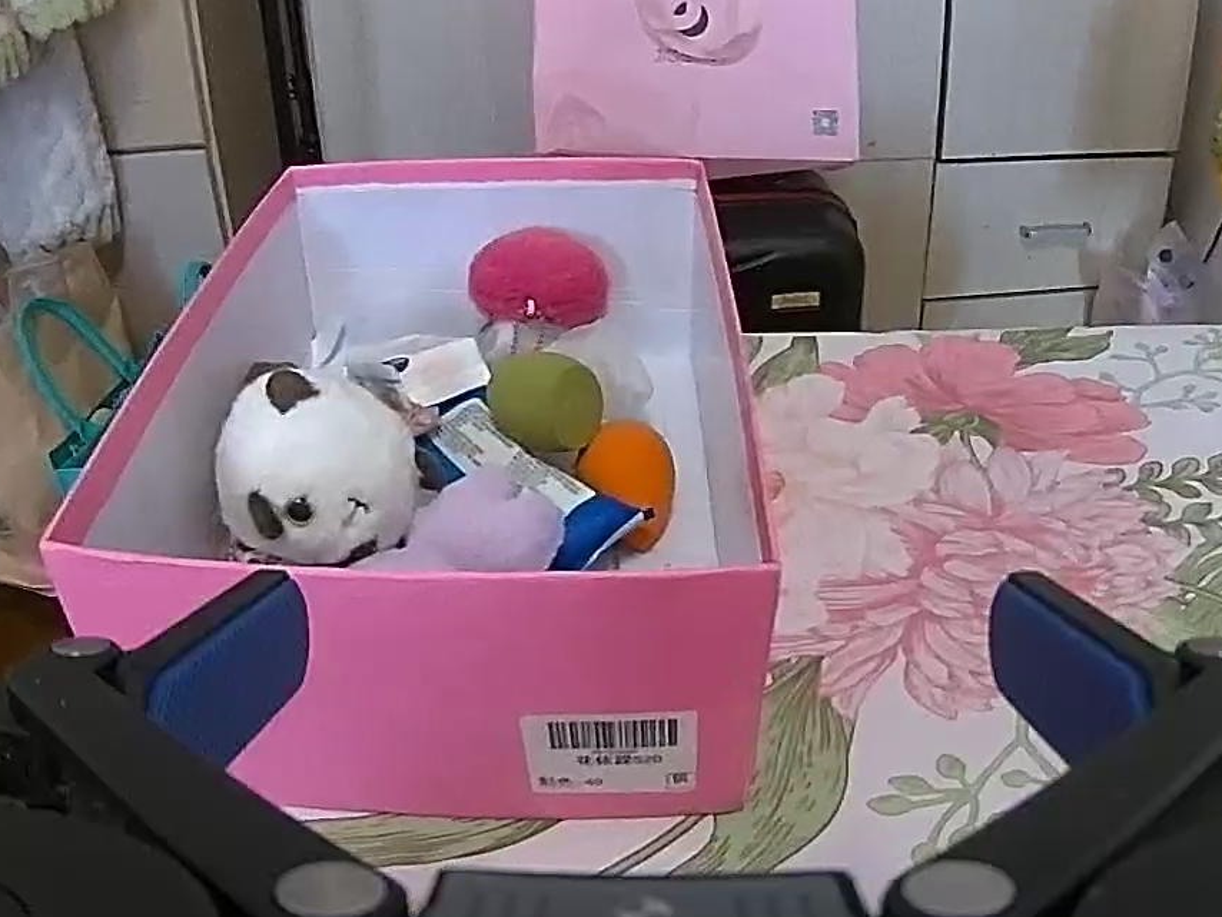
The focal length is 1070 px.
Which way does the pink box near <438, 678> have to go in the picture to reach the purple plush? Up or down?
Up
the spot where the white plush dog near <311, 465> is: what camera-relative move (left/right, up/down, forward/back) gets the green ball near <541, 395> there?
Left: 0.072 meters / down: 0.020 meters / back: 0.074 meters
The pink box near <438, 678> is where the green ball needs to go. Does it have to move closer to the camera or farther from the camera?
Closer
The pink pompom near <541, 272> is the goal: which vertical direction on screen gets the purple plush there?
Up
would the pink pompom travel farther from the camera or closer to it on its way to the pink box near <438, 678>?
Closer
